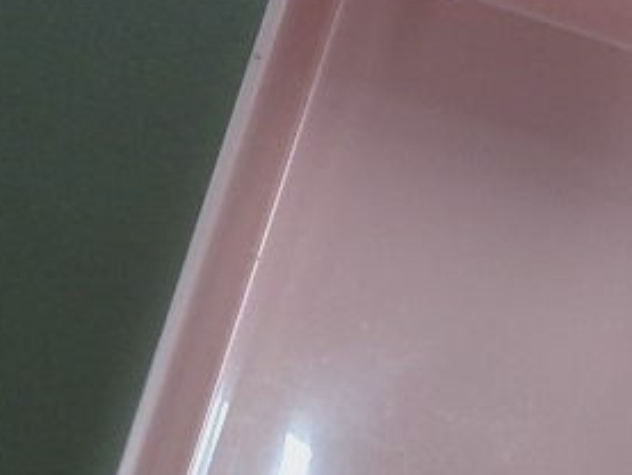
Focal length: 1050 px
camera to the point at 165,76 distance pls -> roughly 34.9 cm
Of the two, the point at 252,106 and the point at 112,160, which is closest to the camera? -> the point at 252,106
Distance between the point at 236,368 and the point at 165,76 please -> roughly 10.0 cm
